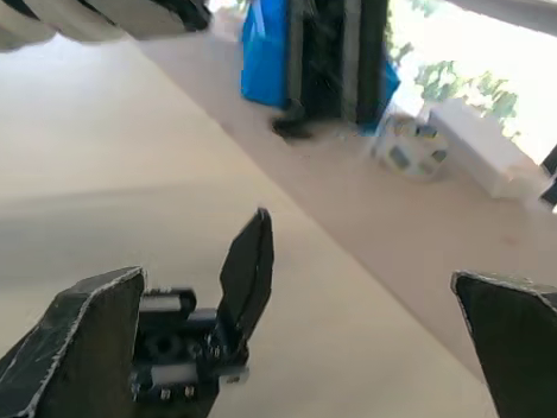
By what amount is the surface at <58, 23> deeper than the surface at <101, 282> (cm)? Answer in JSON. Answer: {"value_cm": 8.2}
From the camera, how far is the surface at <448, 125> (cm)? Answer in JSON. Answer: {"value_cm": 56.4}
Distance, the surface at <58, 23> to the surface at <207, 412> (cm)? Answer in JSON. Answer: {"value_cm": 17.4}
Of the surface at <516, 411> and the surface at <207, 412>, which is a longer way from the camera? Answer in JSON. Answer: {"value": "surface at <207, 412>"}
